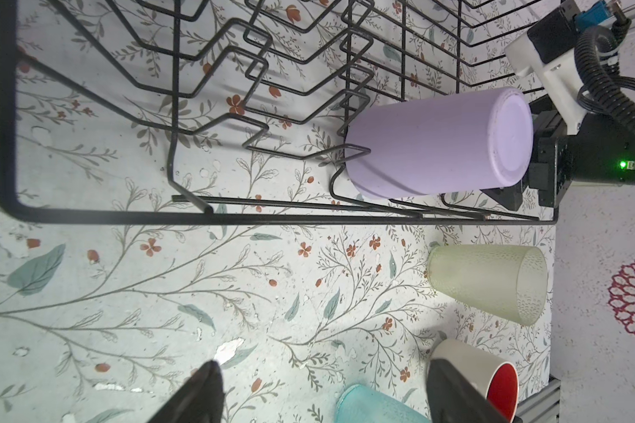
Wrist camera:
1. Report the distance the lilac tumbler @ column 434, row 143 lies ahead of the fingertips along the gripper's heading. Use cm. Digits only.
14.0
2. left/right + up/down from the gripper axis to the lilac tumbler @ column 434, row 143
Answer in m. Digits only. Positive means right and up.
[0.078, 0.039]
